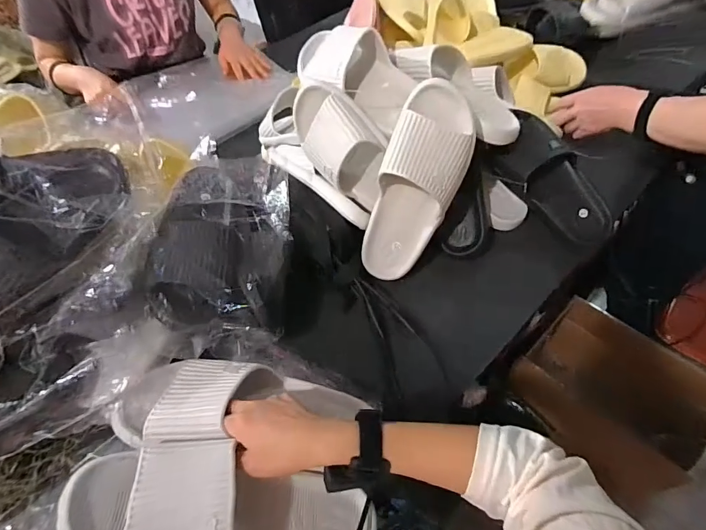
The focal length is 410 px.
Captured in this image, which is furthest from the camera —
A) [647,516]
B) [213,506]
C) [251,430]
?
[647,516]

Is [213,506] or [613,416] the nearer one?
[213,506]

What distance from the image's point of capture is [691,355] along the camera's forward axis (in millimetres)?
935

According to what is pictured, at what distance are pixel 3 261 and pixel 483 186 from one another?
628 millimetres

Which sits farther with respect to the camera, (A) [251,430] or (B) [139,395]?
(B) [139,395]

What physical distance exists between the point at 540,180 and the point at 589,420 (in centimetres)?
90.0

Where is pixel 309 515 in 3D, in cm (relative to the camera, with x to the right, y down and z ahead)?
(-4.4, 25.5, 39.4)

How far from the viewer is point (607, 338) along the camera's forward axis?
3.728 ft

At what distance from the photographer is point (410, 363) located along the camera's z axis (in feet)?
1.824

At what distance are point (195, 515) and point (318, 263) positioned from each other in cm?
36.9

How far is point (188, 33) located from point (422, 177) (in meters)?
0.920

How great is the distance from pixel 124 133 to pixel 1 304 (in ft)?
0.932

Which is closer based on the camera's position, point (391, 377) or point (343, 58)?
point (391, 377)

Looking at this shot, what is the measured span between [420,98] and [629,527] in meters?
0.503

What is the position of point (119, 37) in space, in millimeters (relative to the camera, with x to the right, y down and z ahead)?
(-556, -539, 1013)

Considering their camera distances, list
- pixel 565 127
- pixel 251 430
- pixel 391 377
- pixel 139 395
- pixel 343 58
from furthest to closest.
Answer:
pixel 565 127, pixel 343 58, pixel 391 377, pixel 139 395, pixel 251 430

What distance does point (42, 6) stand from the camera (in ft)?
3.122

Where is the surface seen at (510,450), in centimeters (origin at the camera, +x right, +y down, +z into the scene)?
(13.8, 16.3, 34.4)

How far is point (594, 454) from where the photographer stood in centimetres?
117.3

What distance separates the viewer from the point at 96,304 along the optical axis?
0.410 metres

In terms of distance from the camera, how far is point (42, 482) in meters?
0.463

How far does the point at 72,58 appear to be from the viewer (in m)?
1.047

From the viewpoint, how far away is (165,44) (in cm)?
107.2
